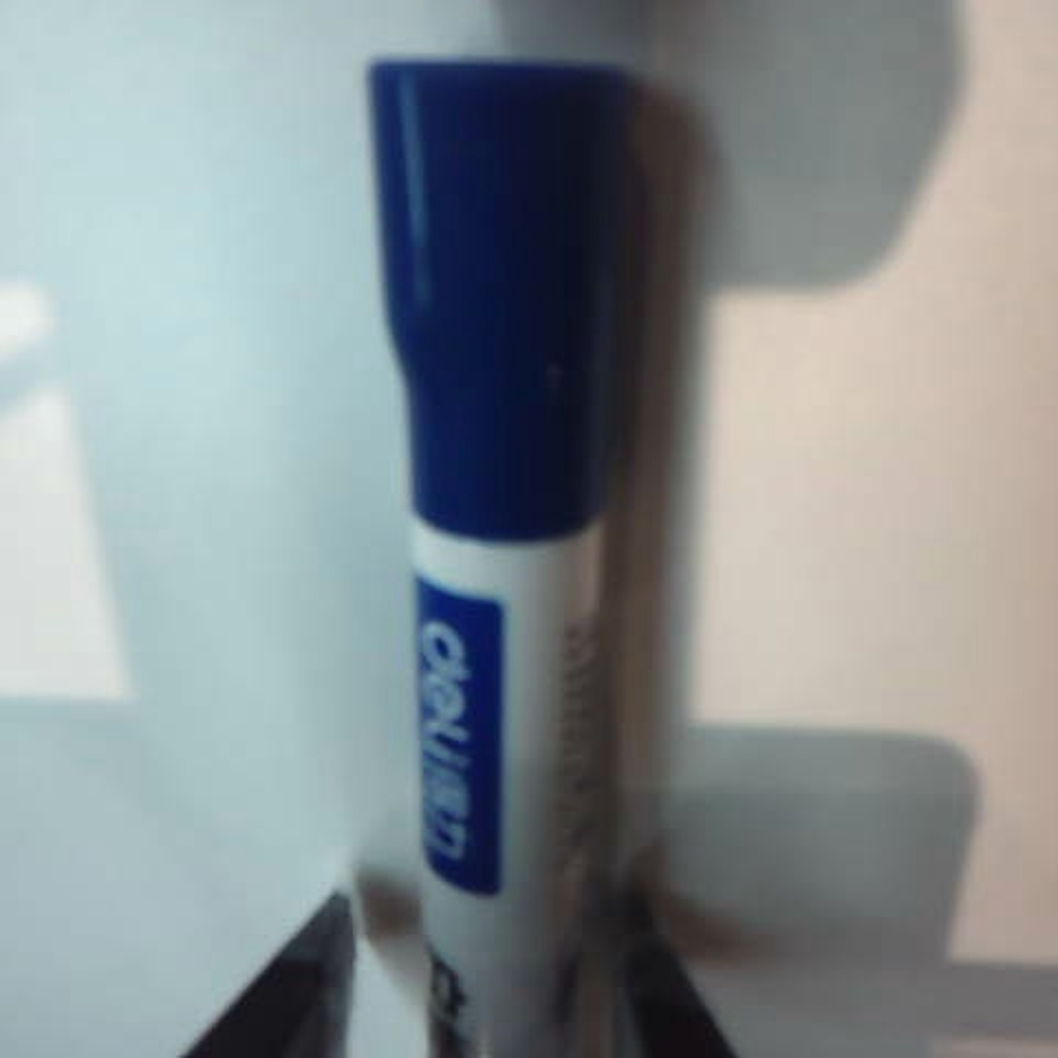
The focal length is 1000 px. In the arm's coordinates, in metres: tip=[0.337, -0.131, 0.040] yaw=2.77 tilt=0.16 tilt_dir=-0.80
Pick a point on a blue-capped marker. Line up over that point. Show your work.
Blue-capped marker: pixel (501, 554)
Going straight down, the gripper lands at: (485, 932)
Offset right in the picture ~ 0.003 m
Offset up in the picture ~ 0.042 m
Picture right, in the arm's axes = (cos(yaw), sin(yaw)) = (cos(2.77), sin(2.77)) = (-0.932, 0.363)
Picture up, in the arm's axes = (-sin(yaw), cos(yaw)) = (-0.363, -0.932)
Move = offset right * picture right + offset up * picture up = 0.003 * (-0.932, 0.363) + 0.042 * (-0.363, -0.932) = (-0.018, -0.038) m
Target = tip + move = (0.337, -0.131) + (-0.018, -0.038) = (0.319, -0.169) m
Length of the move = sqrt((-0.018)**2 + (-0.038)**2) = 0.042 m
Lined up before moving (within 0.02 m)? 0.042 >= 0.02, so no
